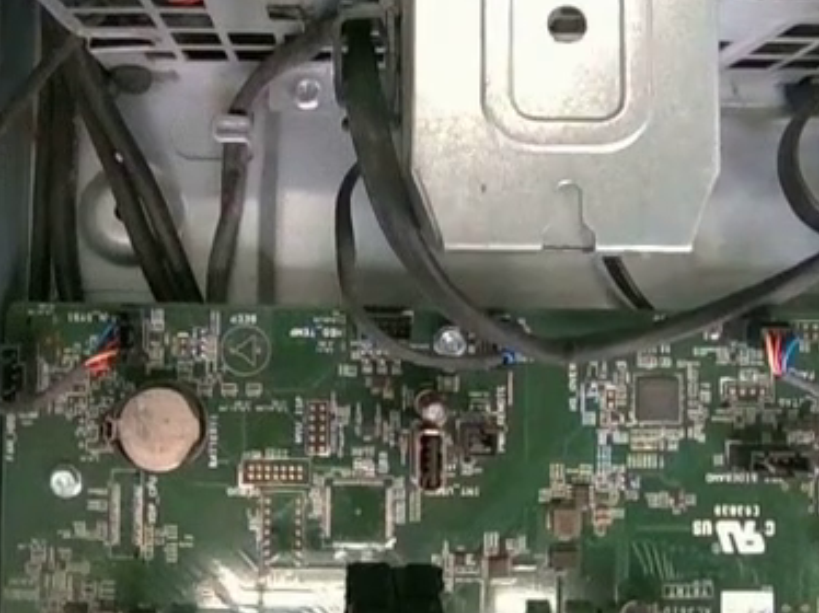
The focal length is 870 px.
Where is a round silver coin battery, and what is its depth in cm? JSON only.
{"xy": [160, 425], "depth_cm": 20.8}
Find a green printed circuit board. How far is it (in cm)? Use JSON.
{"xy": [563, 471], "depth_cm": 21.4}
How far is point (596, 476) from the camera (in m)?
0.214
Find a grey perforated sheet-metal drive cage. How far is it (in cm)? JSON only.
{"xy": [563, 12], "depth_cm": 13.8}
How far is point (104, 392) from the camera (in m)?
0.215
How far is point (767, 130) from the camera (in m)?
0.232
